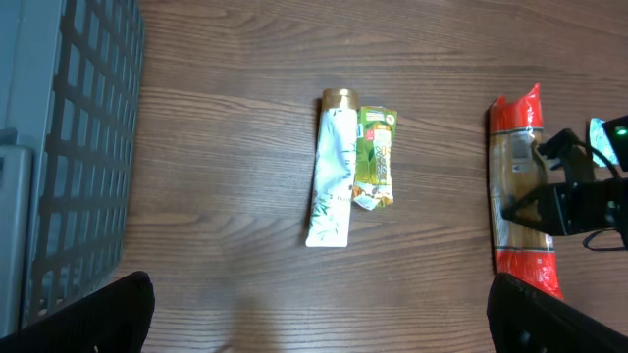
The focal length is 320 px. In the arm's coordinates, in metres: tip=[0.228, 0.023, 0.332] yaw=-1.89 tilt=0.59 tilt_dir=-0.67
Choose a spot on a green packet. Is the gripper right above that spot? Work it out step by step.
Green packet: at (376, 117)
Where the gripper would land: (256, 224)
Error right in the image ≈ 0.153 m
Error up in the image ≈ 0.146 m
Image right, in the arm's axes = (cos(yaw), sin(yaw)) = (cos(-1.89), sin(-1.89)) = (-0.314, -0.949)
Image up, in the arm's axes = (-sin(yaw), cos(yaw)) = (0.949, -0.314)
Move = error right × image right + error up × image up = 0.153 × (-0.314, -0.949) + 0.146 × (0.949, -0.314) = (0.091, -0.191) m
New position = tip + move = (0.228, 0.023) + (0.091, -0.191) = (0.319, -0.168) m
Length of the move = √(0.091² + (-0.191)²) = 0.212 m
Lined up (within 0.02 m)? 0.212 ≥ 0.02, so no
